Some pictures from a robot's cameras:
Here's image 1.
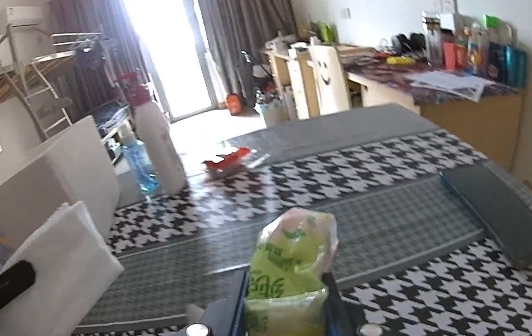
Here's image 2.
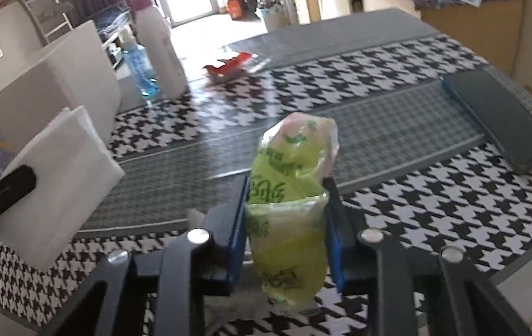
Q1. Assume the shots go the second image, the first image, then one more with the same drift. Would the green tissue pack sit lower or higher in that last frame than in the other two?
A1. Lower.

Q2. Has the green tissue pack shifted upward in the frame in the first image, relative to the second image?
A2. No.

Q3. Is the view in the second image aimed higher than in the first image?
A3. No.

